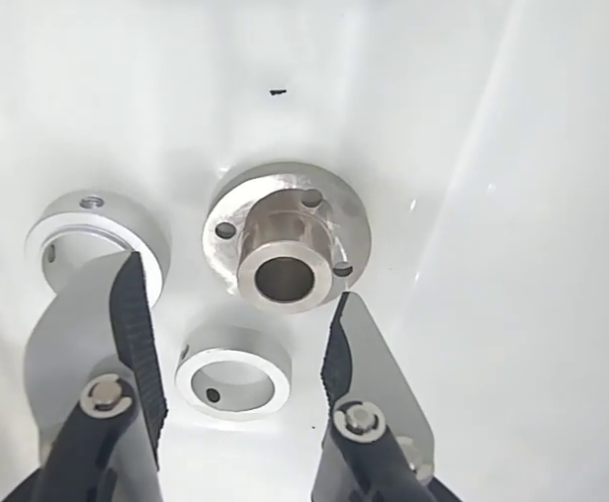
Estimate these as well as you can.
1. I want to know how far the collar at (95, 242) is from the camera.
around 16.2 cm
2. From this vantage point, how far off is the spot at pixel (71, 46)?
around 12.9 cm
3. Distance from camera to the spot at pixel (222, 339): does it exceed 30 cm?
no
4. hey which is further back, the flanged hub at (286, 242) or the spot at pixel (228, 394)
the spot at pixel (228, 394)
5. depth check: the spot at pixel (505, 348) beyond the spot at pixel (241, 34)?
yes
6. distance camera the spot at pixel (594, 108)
around 14.6 cm
